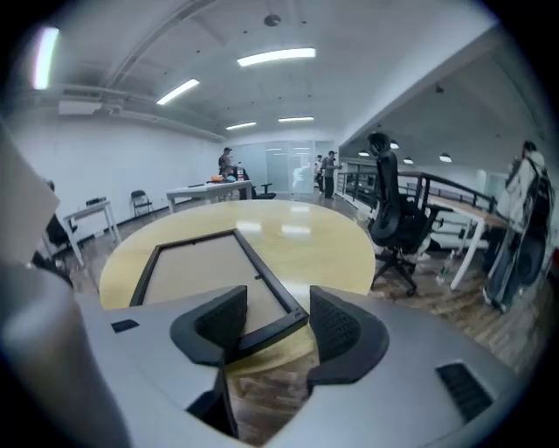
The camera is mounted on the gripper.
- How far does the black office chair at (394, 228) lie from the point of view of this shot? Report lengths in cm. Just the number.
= 76
